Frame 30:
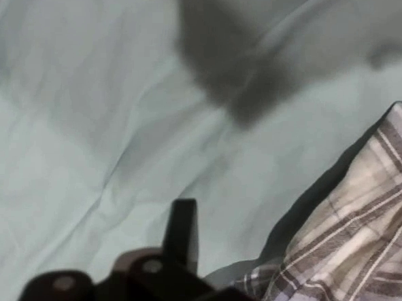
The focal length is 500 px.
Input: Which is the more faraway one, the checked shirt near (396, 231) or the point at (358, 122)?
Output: the point at (358, 122)
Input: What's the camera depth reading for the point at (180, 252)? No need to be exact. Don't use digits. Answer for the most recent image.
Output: thirteen centimetres
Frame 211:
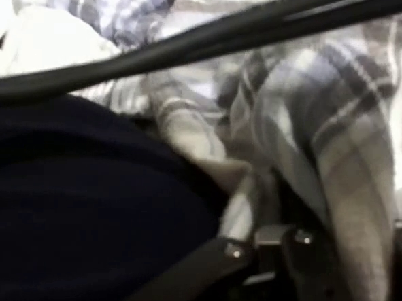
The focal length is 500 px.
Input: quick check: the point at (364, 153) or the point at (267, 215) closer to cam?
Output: the point at (364, 153)
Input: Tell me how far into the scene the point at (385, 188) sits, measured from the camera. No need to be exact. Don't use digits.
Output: thirteen centimetres
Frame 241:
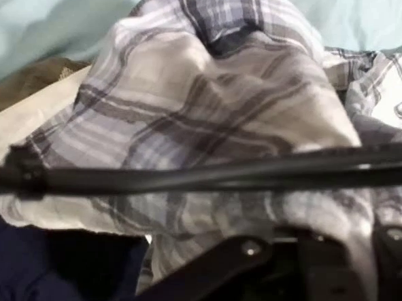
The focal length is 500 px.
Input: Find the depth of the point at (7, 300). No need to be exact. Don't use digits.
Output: forty centimetres
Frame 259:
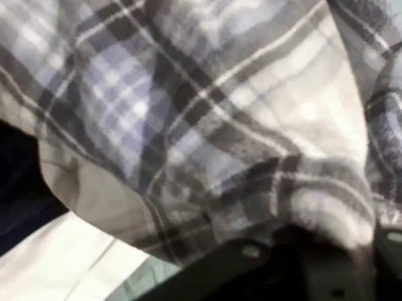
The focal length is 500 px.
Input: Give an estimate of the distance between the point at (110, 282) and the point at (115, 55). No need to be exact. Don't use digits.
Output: thirty-five centimetres
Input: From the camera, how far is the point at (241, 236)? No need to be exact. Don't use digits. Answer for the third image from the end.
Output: fifteen centimetres
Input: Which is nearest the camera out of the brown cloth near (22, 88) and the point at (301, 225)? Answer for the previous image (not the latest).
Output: the point at (301, 225)
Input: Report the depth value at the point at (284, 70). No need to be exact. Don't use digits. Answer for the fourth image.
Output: fourteen centimetres
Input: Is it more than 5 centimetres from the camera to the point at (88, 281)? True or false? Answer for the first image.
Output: true
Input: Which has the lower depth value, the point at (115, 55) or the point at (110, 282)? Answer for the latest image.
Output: the point at (115, 55)
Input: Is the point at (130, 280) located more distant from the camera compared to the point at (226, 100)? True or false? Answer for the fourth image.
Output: true
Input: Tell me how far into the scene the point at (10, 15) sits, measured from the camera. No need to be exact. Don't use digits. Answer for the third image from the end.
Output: twenty-four centimetres
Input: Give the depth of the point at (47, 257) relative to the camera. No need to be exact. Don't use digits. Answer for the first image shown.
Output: forty-four centimetres
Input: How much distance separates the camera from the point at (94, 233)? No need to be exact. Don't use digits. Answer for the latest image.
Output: forty-six centimetres
